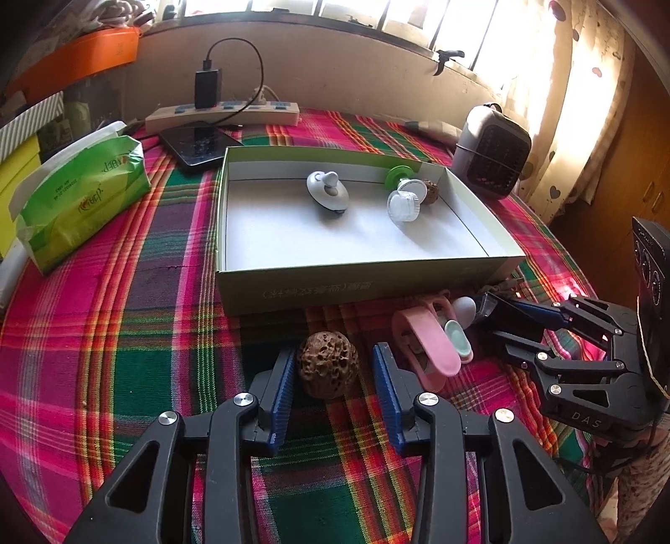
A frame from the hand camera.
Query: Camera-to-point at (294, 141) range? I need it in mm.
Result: Depth: 294 mm.
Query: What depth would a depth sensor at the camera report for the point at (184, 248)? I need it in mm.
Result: That's 155 mm.
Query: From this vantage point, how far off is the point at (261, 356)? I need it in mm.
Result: Looks like 124 mm.
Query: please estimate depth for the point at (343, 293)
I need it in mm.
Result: The depth is 142 mm.
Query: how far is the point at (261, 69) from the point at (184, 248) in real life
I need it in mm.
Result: Close to 463 mm.
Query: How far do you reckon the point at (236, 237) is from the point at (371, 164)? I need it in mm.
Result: 155 mm or so.
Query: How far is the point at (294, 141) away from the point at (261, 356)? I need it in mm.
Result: Somewhere around 280 mm.
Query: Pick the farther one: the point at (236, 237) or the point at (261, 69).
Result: I'd go with the point at (261, 69).
